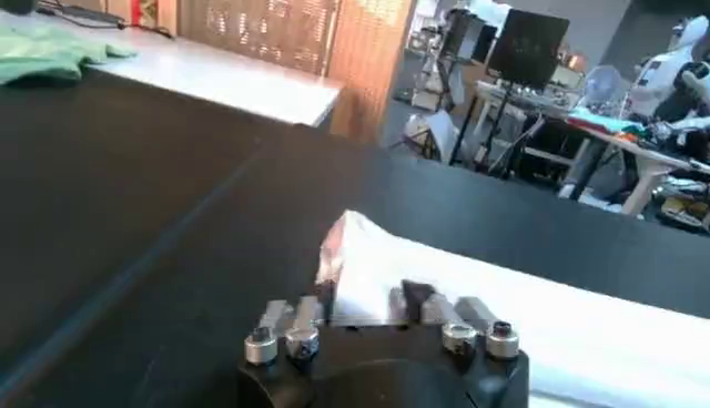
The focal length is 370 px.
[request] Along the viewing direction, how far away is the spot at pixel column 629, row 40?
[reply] Approx. 639.8 centimeters
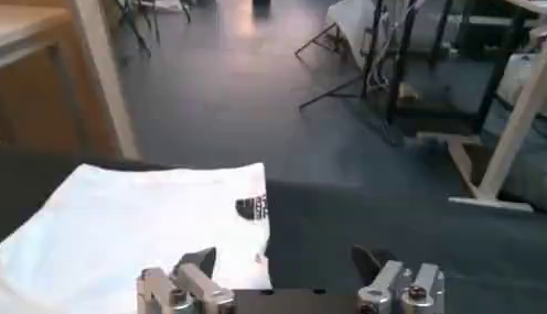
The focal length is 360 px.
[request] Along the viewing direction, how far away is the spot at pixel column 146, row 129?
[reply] Approx. 206.5 centimeters
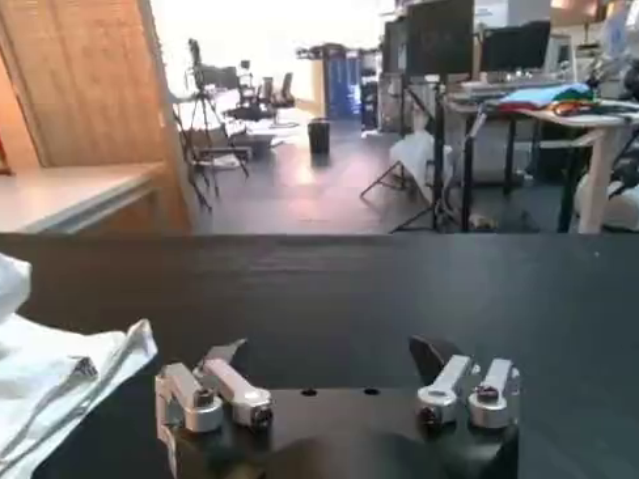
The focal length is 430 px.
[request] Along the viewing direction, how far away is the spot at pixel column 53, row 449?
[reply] Approx. 28.6 centimeters
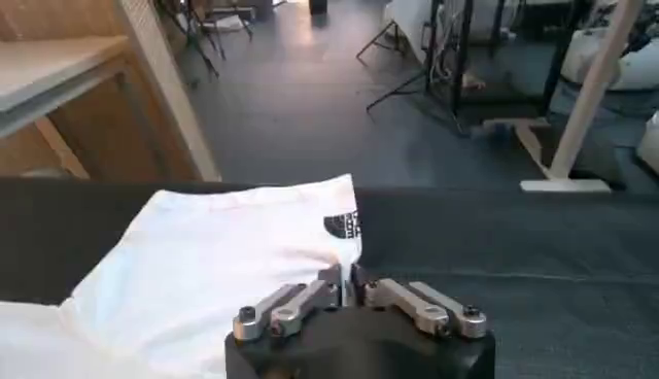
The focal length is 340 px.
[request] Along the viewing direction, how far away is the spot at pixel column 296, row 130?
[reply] Approx. 181.5 centimeters
